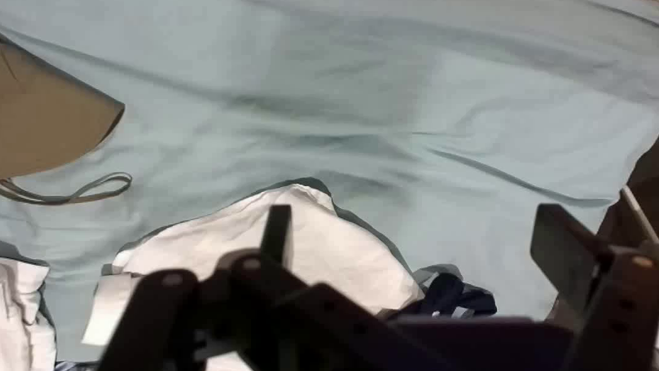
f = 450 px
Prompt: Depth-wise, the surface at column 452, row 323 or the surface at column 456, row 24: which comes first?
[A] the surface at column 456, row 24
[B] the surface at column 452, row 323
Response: [B] the surface at column 452, row 323

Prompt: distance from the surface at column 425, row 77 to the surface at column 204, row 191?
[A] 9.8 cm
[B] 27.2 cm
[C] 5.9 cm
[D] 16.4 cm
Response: [B] 27.2 cm

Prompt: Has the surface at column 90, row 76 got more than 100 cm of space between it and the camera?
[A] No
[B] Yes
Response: [A] No

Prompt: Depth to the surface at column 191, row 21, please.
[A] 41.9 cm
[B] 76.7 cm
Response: [A] 41.9 cm

